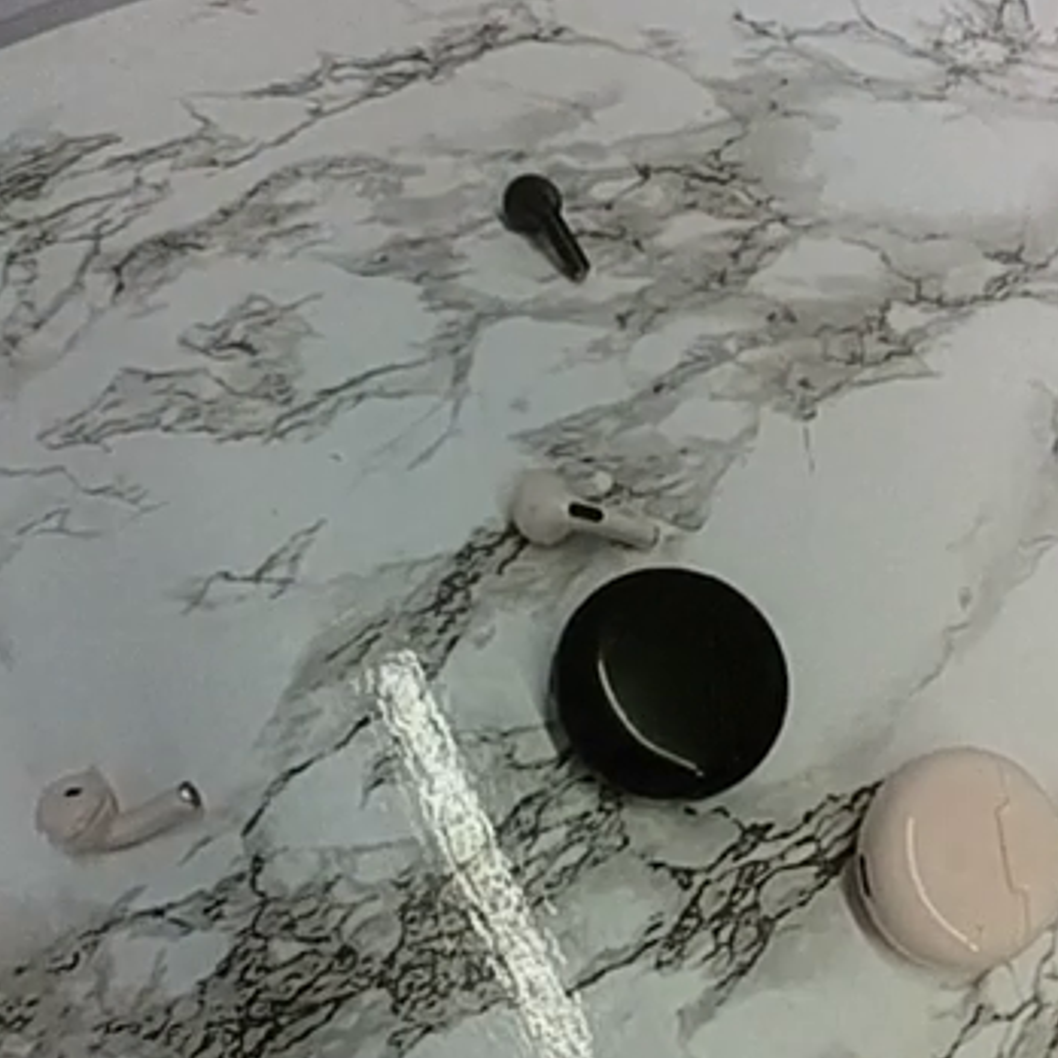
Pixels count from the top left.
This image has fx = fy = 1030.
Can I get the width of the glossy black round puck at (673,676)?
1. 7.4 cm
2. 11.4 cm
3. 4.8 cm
3. 4.8 cm
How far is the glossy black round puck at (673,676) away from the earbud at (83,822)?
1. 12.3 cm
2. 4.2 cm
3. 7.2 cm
1. 12.3 cm
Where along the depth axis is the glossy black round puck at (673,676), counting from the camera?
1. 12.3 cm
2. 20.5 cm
2. 20.5 cm
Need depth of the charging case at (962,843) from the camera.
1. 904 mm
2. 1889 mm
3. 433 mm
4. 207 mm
4. 207 mm
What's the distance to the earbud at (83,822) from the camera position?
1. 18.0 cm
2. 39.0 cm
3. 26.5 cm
1. 18.0 cm
